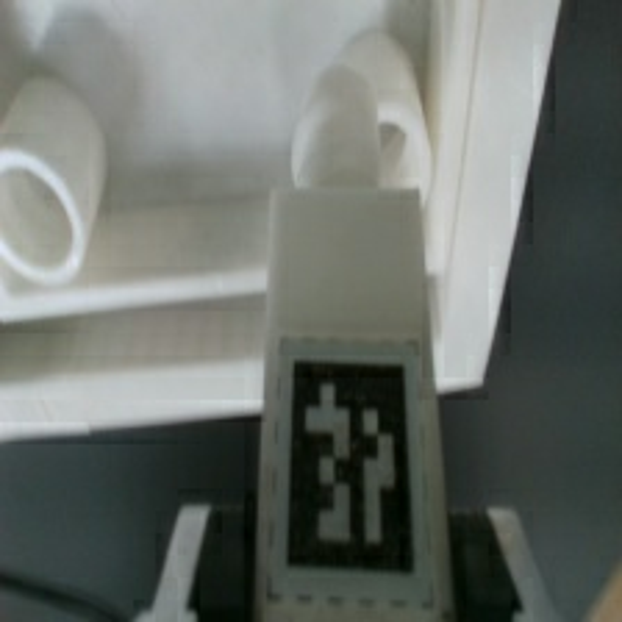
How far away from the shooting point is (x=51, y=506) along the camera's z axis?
0.272 meters

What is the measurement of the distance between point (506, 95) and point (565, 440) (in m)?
0.168

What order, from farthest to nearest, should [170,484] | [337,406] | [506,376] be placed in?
1. [170,484]
2. [506,376]
3. [337,406]

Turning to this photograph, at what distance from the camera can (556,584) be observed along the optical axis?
1.099ft

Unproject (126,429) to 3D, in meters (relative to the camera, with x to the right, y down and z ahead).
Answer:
(-0.103, 0.038, 0.240)

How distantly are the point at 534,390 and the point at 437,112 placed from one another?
0.439 ft

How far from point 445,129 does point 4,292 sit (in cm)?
15.8

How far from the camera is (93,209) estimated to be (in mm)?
157

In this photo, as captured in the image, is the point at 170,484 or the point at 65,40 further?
the point at 170,484

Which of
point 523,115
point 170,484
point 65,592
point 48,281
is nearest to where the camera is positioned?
point 523,115

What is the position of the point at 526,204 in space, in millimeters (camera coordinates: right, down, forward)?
(87, -24, 182)

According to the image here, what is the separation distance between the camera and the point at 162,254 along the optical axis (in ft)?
0.559

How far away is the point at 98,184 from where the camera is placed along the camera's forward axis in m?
0.160

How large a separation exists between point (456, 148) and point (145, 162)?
11.4cm

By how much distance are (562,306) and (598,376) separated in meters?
0.044

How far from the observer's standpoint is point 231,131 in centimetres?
16.4

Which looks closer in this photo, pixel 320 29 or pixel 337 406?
pixel 337 406

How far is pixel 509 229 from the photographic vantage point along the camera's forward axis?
15.3 cm

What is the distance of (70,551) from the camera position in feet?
0.971

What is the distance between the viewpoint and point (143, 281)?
166 millimetres

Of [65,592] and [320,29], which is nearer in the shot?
[320,29]

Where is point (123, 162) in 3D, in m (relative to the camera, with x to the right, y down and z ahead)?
(-0.073, -0.031, 0.168)
